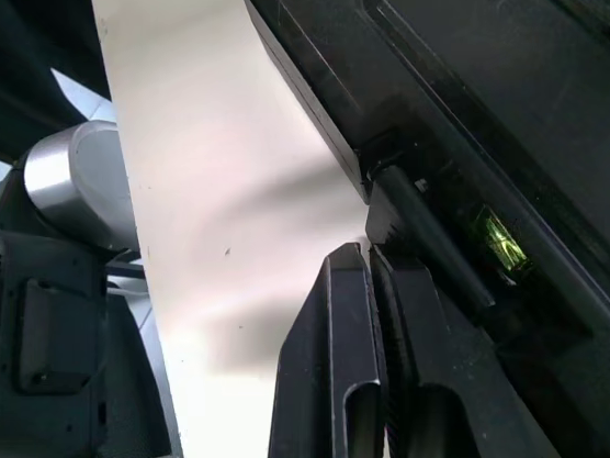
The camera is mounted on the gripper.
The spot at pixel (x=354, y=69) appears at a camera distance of 9.3 cm.
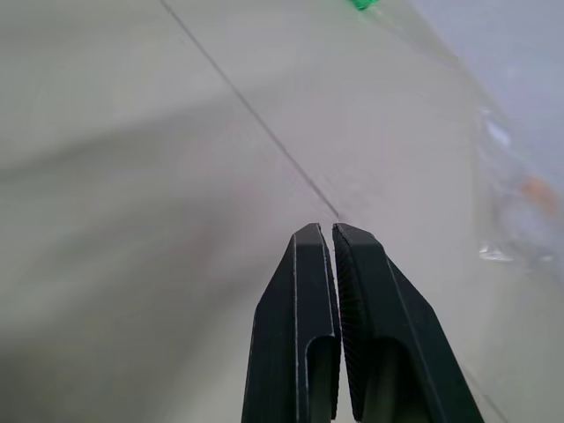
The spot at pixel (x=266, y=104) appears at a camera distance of 30.7 cm.
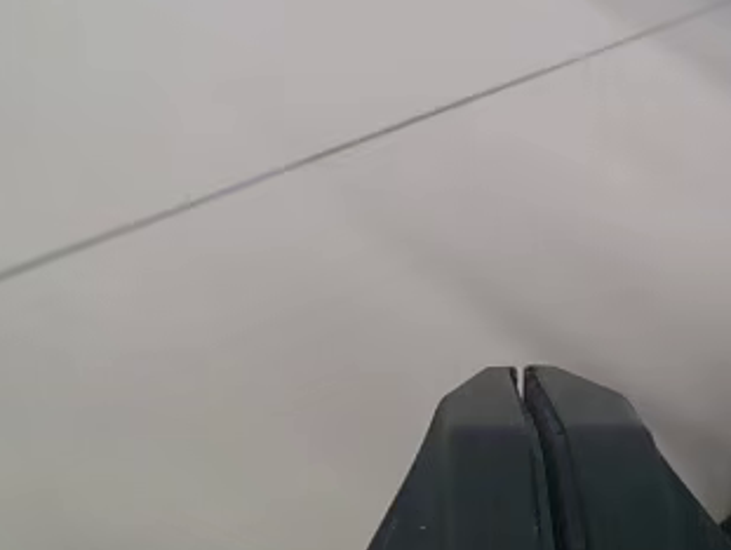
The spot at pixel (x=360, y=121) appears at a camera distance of 31.6 cm.
